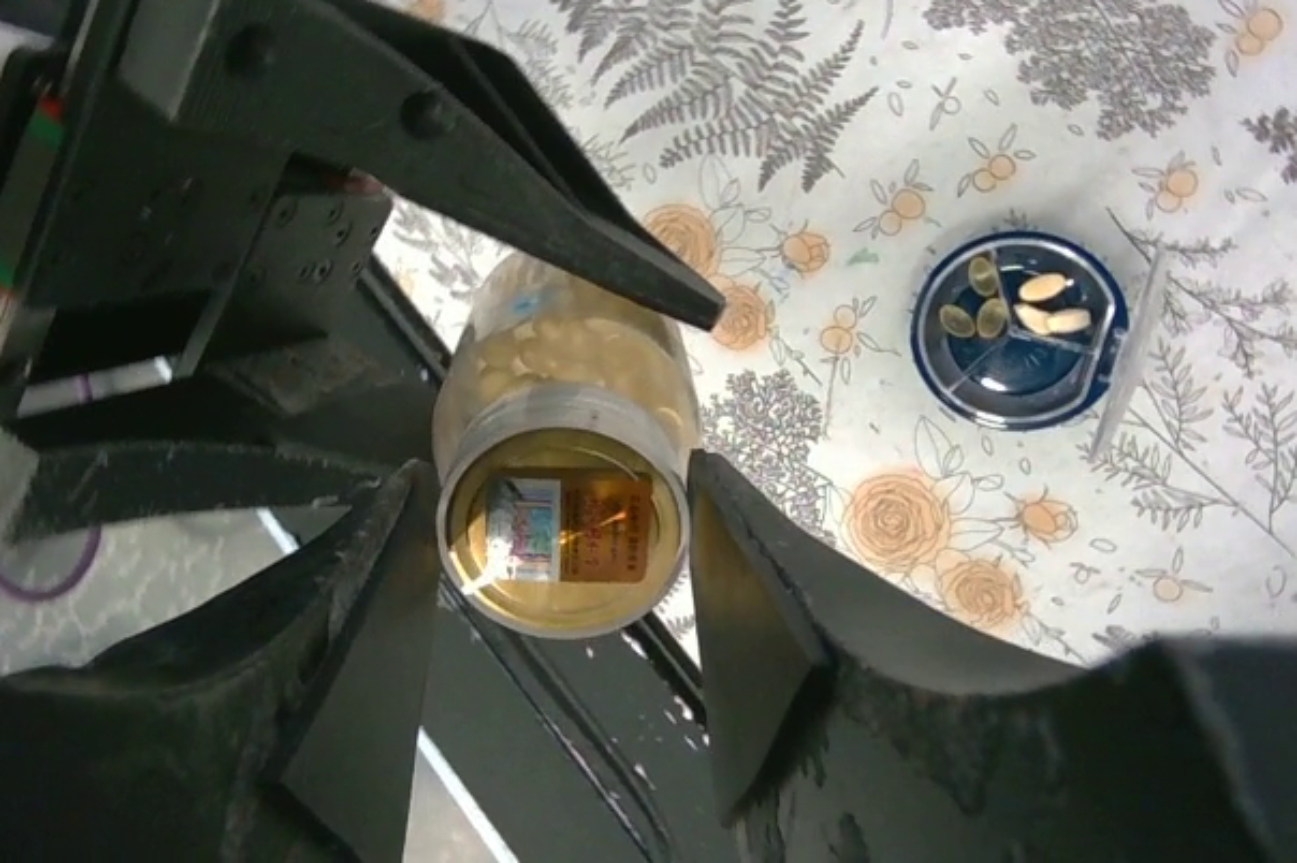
Could you estimate how far the dish is from the camera?
~360 mm.
To pick up the dish, how wide is it across?
~73 mm.
